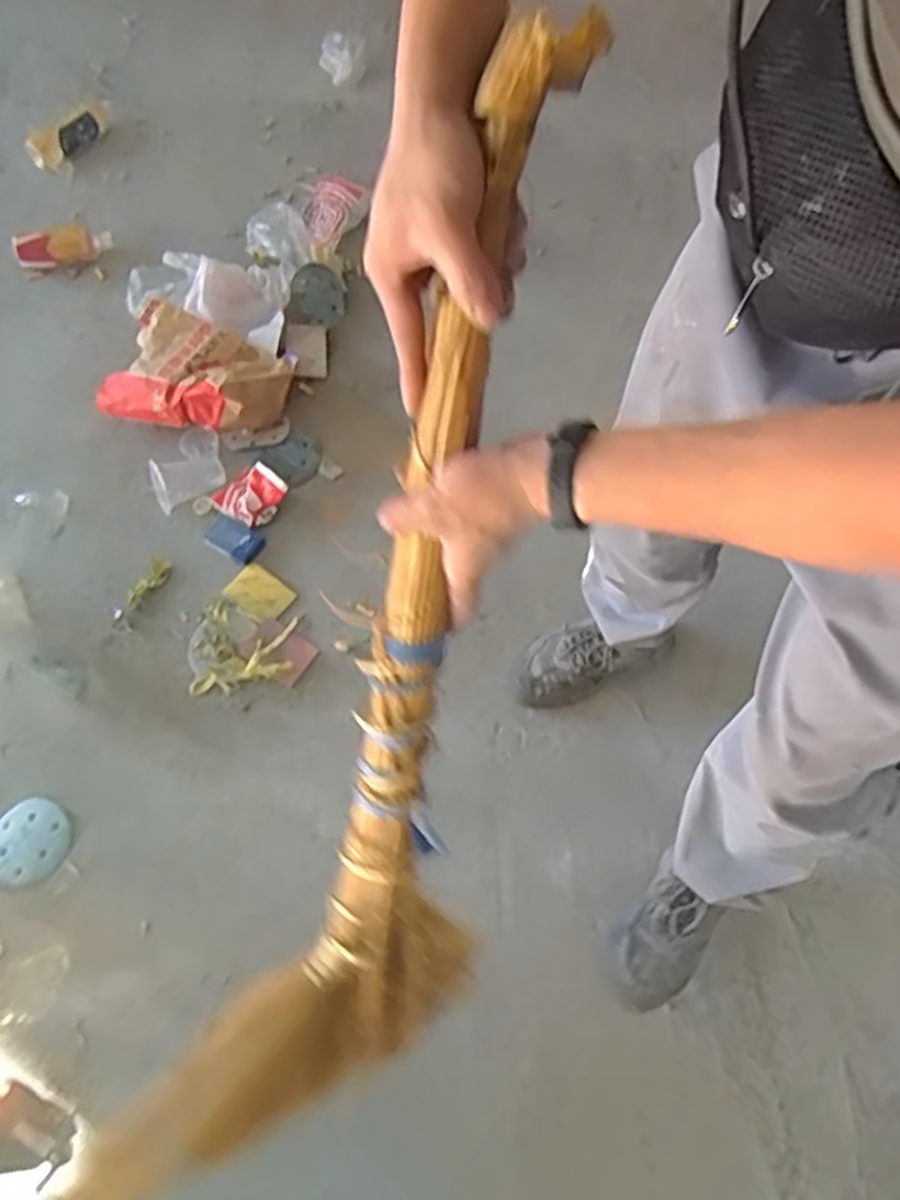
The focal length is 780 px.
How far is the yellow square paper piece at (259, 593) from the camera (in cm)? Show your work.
Edge pixels: (235, 576), (285, 614)
Actual span ≈ 10.1 cm
Span in pixels = √((285 − 235)² + (614 − 576)²) = 63 px
Distance from the camera = focal length × actual span / span in pixels = 780 × 10.1 / 63 = 125.0 cm
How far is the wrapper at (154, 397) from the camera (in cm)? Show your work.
Edge pixels: (95, 395), (228, 406)
Actual span ≈ 23.2 cm
Span in pixels = √((228 − 95)² + (406 − 395)²) = 133 px
Distance from the camera = focal length × actual span / span in pixels = 780 × 23.2 / 133 = 136.1 cm
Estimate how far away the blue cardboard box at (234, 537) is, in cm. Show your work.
Edge pixels: (212, 521), (259, 554)
Actual span ≈ 9.6 cm
Span in pixels = √((259 − 212)² + (554 − 521)²) = 57 px
Distance from the camera = focal length × actual span / span in pixels = 780 × 9.6 / 57 = 131.4 cm
